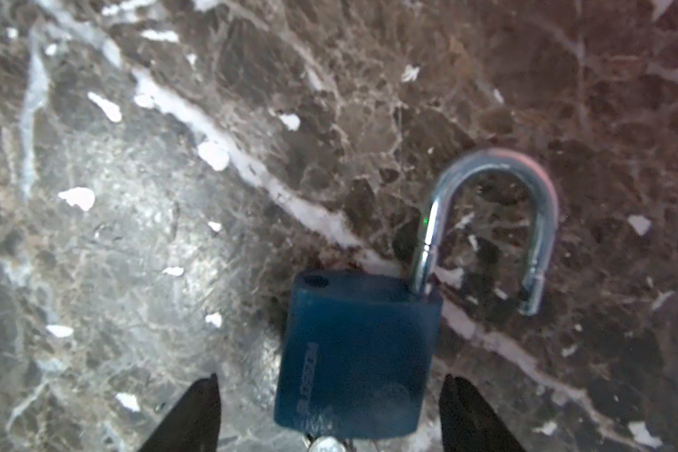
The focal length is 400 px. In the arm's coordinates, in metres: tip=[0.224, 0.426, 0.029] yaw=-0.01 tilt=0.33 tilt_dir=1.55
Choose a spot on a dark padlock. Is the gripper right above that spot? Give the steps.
Dark padlock: pixel (361, 331)
Going straight down, the gripper lands at: (322, 400)
Gap right in the picture: about 0.009 m
Gap up in the picture: about 0.016 m
Picture right, in the arm's axes = (cos(yaw), sin(yaw)) = (cos(-0.01), sin(-0.01)) = (1.000, -0.010)
Picture up, in the arm's axes = (-sin(yaw), cos(yaw)) = (0.010, 1.000)
Move = gap right * picture right + gap up * picture up = 0.009 * (1.000, -0.010) + 0.016 * (0.010, 1.000) = (0.009, 0.016) m
Target = tip + move = (0.224, 0.426) + (0.009, 0.016) = (0.233, 0.442) m
Length of the move = sqrt(0.009^2 + 0.016^2) = 0.018 m
Lined up (within 0.02 m)? 0.018 < 0.02, so yes
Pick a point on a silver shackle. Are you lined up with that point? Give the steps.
Silver shackle: pixel (494, 159)
Going straight down, the gripper lands at: (322, 400)
Gap right in the picture: about 0.044 m
Gap up in the picture: about 0.052 m
Picture right, in the arm's axes = (cos(yaw), sin(yaw)) = (cos(-0.01), sin(-0.01)) = (1.000, -0.010)
Picture up, in the arm's axes = (-sin(yaw), cos(yaw)) = (0.010, 1.000)
Move = gap right * picture right + gap up * picture up = 0.044 * (1.000, -0.010) + 0.052 * (0.010, 1.000) = (0.045, 0.052) m
Target = tip + move = (0.224, 0.426) + (0.045, 0.052) = (0.269, 0.478) m
Length of the move = sqrt(0.045^2 + 0.052^2) = 0.069 m
Lined up (within 0.02 m)? 0.069 >= 0.02, so no
